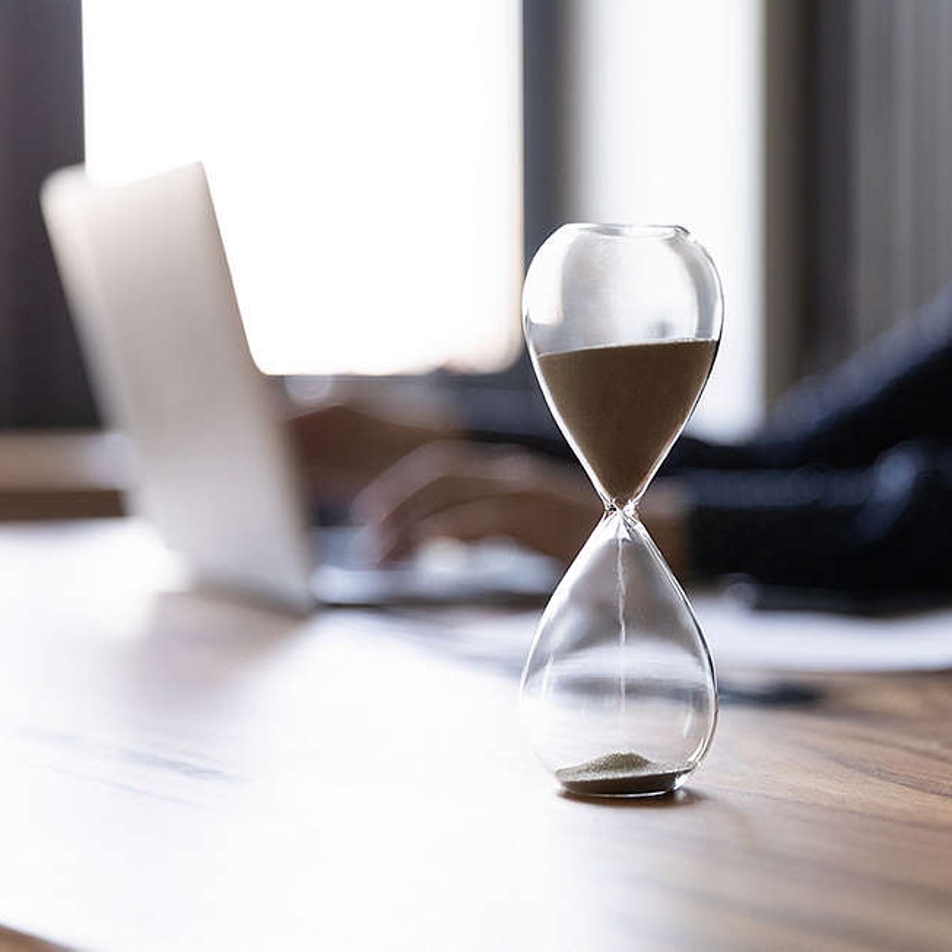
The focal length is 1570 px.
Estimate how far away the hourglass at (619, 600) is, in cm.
47.3
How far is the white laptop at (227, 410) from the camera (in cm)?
97.5
